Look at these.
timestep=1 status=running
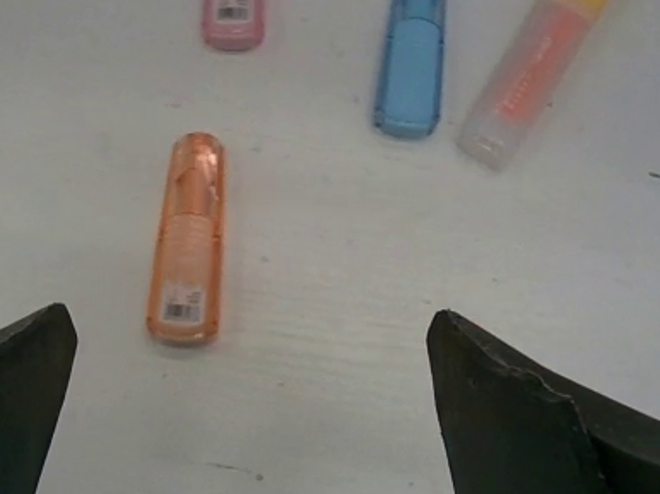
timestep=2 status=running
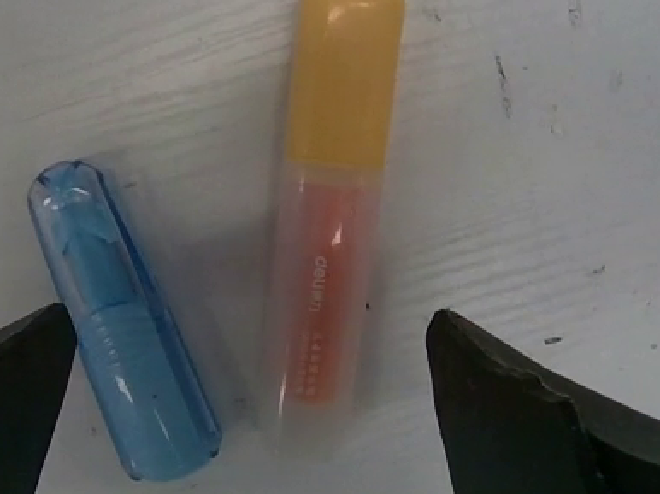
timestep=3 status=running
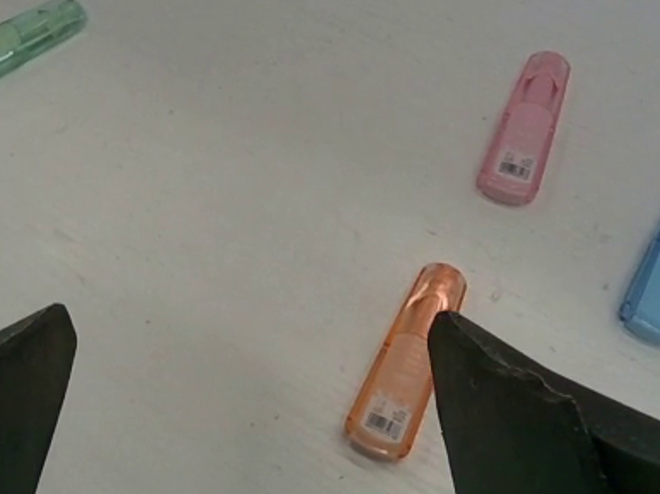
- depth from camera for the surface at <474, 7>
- Approx. 36.1 cm
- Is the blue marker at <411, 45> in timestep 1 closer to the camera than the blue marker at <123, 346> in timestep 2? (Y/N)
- N
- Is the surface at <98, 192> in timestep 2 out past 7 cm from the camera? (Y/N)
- Y
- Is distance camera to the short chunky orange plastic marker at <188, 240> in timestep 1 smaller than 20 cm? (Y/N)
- N
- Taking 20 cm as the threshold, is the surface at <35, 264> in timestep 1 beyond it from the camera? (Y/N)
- Y
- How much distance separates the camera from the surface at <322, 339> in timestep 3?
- Approx. 28.7 cm
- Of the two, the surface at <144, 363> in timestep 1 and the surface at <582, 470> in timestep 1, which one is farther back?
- The surface at <144, 363> in timestep 1
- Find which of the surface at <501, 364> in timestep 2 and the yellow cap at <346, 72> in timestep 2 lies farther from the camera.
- The yellow cap at <346, 72> in timestep 2
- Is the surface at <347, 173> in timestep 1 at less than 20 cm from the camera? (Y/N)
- N
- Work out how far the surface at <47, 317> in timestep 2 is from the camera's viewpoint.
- Approx. 13.3 cm
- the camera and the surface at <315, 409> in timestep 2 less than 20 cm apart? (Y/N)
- Y
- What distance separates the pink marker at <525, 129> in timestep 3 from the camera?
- Approx. 31.6 cm
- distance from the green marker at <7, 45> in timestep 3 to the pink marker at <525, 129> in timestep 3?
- Approx. 26.6 cm
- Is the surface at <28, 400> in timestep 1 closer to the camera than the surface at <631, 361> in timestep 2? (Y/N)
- Y
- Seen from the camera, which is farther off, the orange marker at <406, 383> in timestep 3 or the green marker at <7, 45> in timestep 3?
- The green marker
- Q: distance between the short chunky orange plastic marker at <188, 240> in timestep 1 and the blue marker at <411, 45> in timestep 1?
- Approx. 12.3 cm
